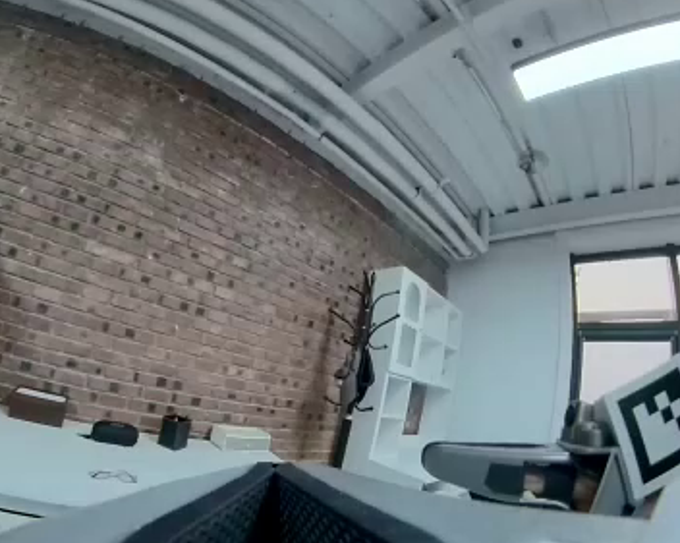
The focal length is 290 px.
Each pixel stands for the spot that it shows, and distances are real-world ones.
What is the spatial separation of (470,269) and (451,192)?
784 mm

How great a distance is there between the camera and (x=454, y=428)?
224.4 cm

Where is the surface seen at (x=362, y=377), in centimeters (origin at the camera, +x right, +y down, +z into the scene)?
(12.4, 52.6, 141.6)

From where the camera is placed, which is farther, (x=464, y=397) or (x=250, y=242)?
(x=464, y=397)

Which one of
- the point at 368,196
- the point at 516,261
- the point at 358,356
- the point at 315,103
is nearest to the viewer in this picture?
the point at 358,356

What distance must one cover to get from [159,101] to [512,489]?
1.75m

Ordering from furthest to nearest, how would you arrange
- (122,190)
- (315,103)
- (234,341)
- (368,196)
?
(368,196), (315,103), (234,341), (122,190)

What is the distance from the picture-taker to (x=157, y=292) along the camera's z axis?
1078 millimetres

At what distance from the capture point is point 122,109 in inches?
41.98

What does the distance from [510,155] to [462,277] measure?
121.1 cm

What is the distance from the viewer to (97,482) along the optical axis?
1.440ft

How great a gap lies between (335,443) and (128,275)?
1560 mm

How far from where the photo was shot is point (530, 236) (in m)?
2.70

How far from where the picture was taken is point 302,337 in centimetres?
161.6

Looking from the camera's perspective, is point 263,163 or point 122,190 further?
point 263,163

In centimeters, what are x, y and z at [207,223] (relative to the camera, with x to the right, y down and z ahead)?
(-61.8, -24.8, 130.5)

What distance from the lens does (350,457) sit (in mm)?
1485

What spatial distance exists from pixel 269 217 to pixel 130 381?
3.569 ft

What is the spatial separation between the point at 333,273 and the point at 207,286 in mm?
839

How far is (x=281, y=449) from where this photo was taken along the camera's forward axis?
139.1 cm

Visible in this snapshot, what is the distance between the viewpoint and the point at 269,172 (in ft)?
5.35

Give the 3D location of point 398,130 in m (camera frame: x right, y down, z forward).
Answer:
(0.452, -1.034, 2.142)

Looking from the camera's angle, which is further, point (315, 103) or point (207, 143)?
point (315, 103)
